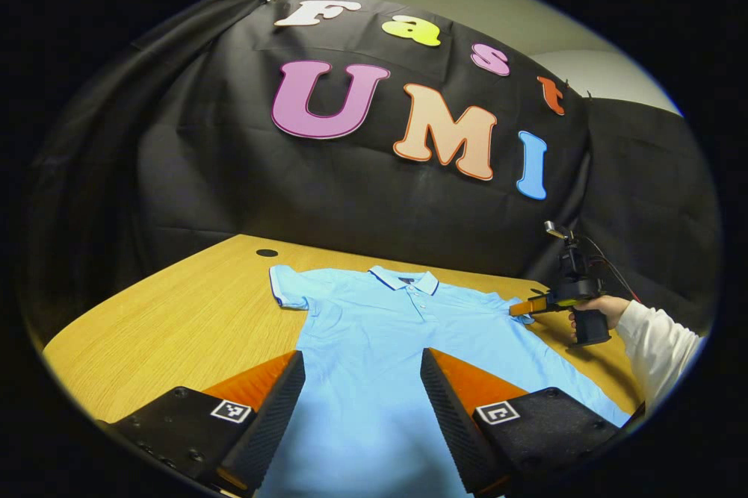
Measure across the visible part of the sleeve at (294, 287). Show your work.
Real size ≈ 10.2 cm
Opposite edges: (270, 285), (331, 291)
Size in pixels = √((331 - 270)² + (291 - 285)²) = 61 px
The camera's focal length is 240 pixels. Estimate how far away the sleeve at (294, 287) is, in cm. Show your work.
Depth = focal length · real size / size in pixels = 240 · 10.2 / 61 = 40.1 cm
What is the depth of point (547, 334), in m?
0.350
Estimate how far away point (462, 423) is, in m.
0.064
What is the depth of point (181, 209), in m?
0.537
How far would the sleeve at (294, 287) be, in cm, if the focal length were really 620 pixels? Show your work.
Depth = focal length · real size / size in pixels = 620 · 10.2 / 61 = 103.7 cm
